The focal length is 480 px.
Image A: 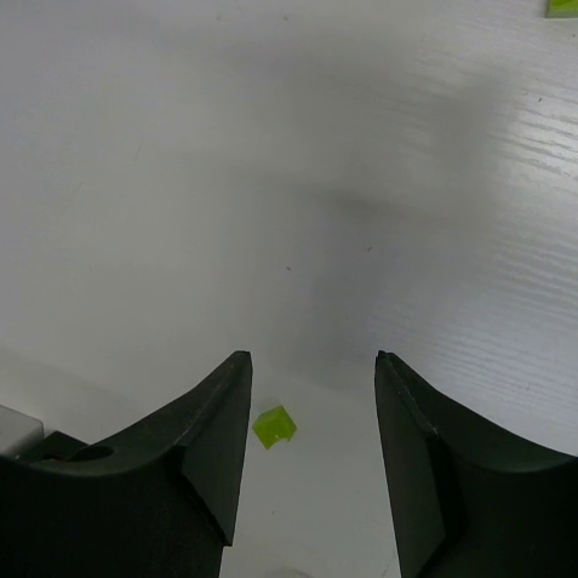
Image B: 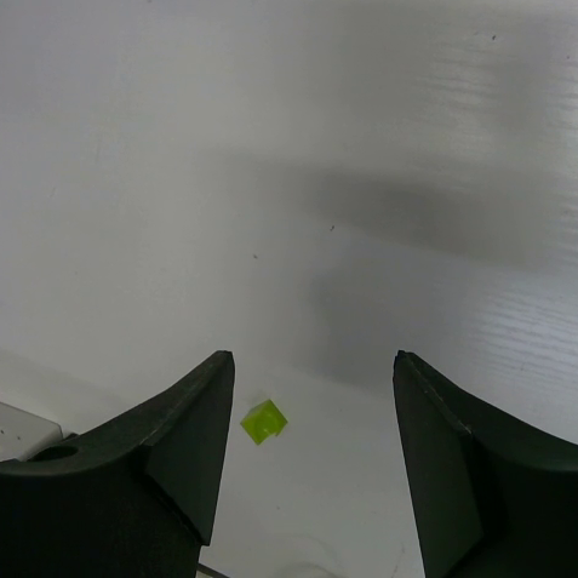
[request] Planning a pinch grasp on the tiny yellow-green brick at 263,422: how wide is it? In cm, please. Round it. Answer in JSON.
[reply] {"value_cm": 2}
